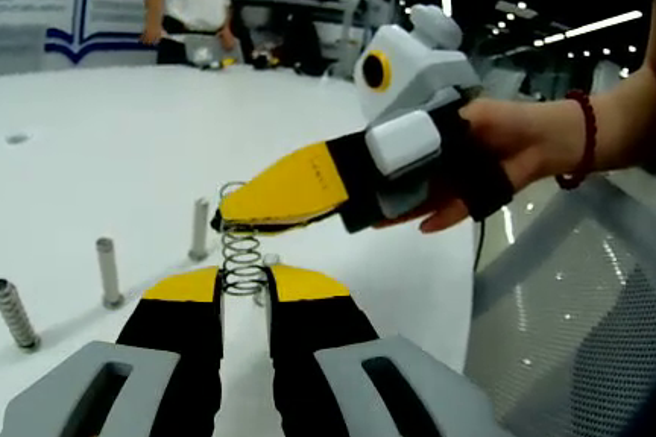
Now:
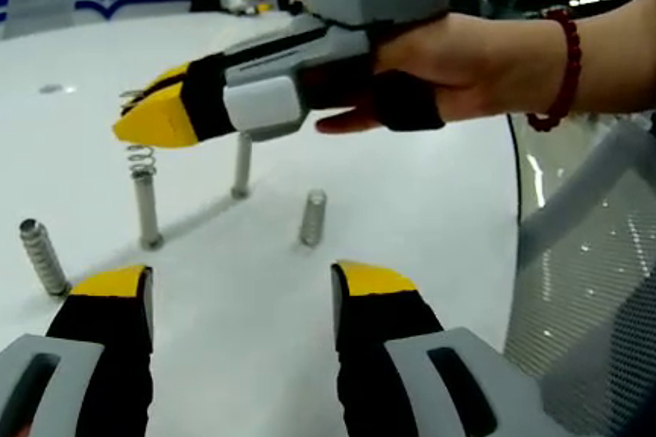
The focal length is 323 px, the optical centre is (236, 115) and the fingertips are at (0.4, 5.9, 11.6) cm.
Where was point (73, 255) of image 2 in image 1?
[40, 314]
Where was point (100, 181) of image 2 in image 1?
[65, 242]
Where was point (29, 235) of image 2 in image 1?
[1, 294]
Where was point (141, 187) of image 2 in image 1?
[103, 254]
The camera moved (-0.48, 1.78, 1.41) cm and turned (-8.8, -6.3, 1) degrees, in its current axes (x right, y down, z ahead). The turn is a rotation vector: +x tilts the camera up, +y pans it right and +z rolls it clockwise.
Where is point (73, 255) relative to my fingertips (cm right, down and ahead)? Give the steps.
In image 1: (40, 314)
Lens distortion: too large to triangulate
Depth: about 18.4 cm
Right of the camera: about -11.0 cm
Down from the camera: about 9.5 cm
From the fingertips = (right, down, depth) - fingertips = (-11.0, 9.5, 18.4) - (0.4, 5.9, 11.6) = (-11.4, 3.6, 6.8) cm
Between the fingers? no
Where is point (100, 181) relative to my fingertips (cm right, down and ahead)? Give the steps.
In image 1: (65, 242)
Lens distortion: too large to triangulate
Depth: about 26.3 cm
Right of the camera: about -11.9 cm
Down from the camera: about 5.8 cm
From the fingertips = (right, down, depth) - fingertips = (-11.9, 5.8, 26.3) - (0.4, 5.9, 11.6) = (-12.3, -0.1, 14.7) cm
Between the fingers? no
